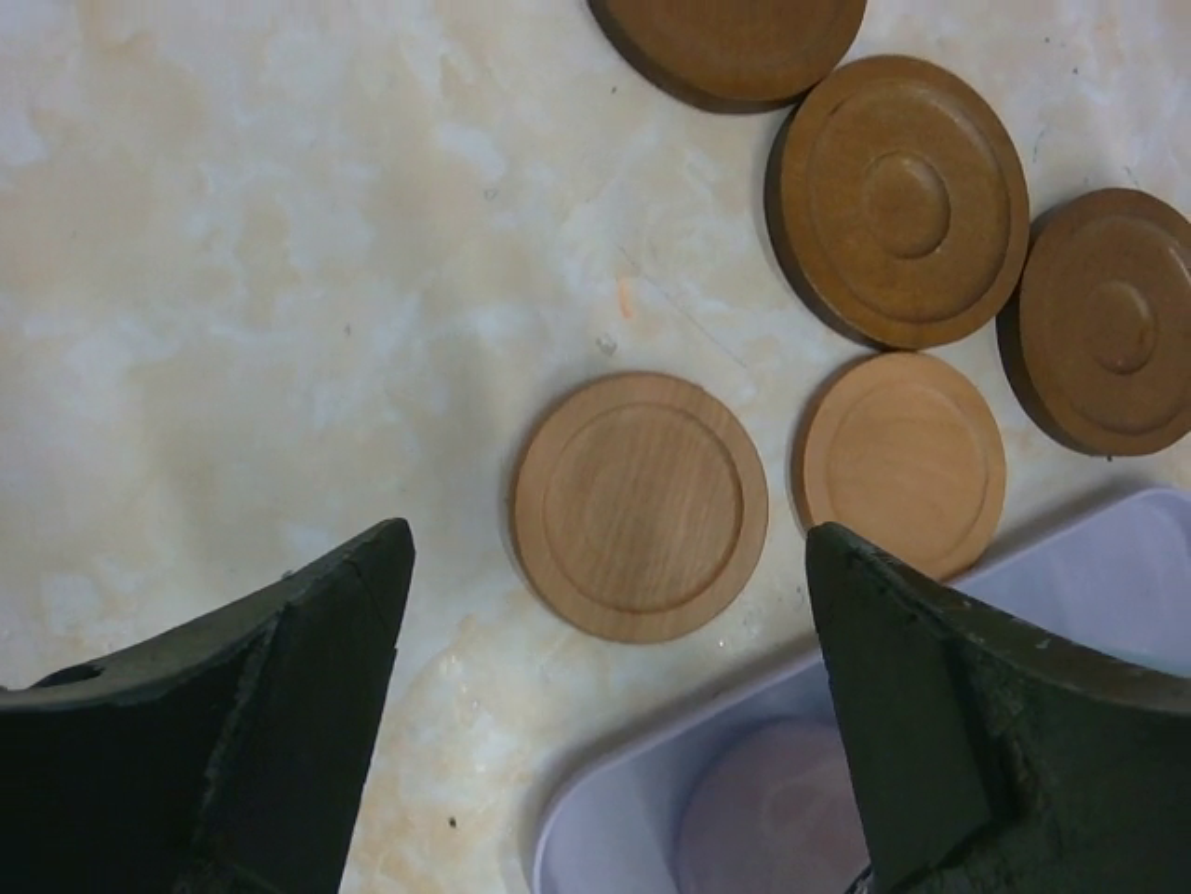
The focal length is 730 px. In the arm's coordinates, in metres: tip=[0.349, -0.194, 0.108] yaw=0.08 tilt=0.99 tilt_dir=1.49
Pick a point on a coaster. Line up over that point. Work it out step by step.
Coaster: pixel (639, 488)
Going straight down, the gripper lands at: (548, 533)
Gap right in the image ≈ 0.030 m
Gap up in the image ≈ 0.015 m
Image right, in the arm's axes = (cos(yaw), sin(yaw)) = (cos(0.08), sin(0.08)) = (0.997, 0.080)
Image up, in the arm's axes = (-sin(yaw), cos(yaw)) = (-0.080, 0.997)
Move = gap right × image right + gap up × image up = 0.030 × (0.997, 0.080) + 0.015 × (-0.080, 0.997) = (0.029, 0.017) m
New position = tip + move = (0.349, -0.194) + (0.029, 0.017) = (0.378, -0.177) m
Length of the move = √(0.029² + 0.017²) = 0.034 m
Lined up already (within 0.02 m)? 0.034 ≥ 0.02, so no
